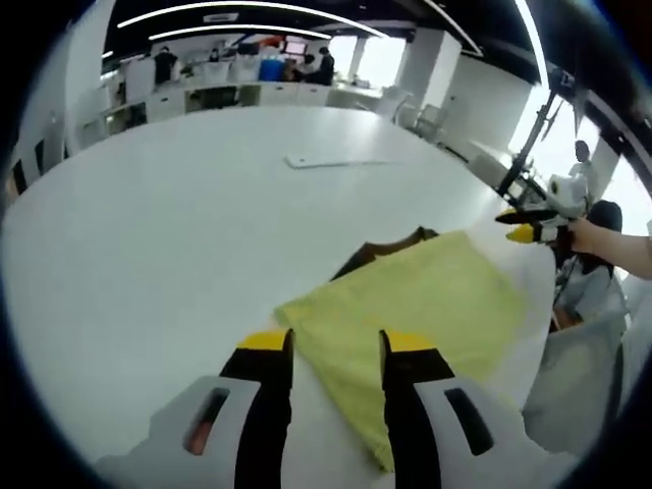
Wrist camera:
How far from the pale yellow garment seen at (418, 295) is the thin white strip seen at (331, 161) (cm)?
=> 34.6 cm
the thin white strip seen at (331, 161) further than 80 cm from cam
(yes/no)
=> no
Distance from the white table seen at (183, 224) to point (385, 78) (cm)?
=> 647.3 cm
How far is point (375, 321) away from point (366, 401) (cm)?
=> 8.3 cm
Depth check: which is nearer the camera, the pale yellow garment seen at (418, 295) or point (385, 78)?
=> the pale yellow garment seen at (418, 295)
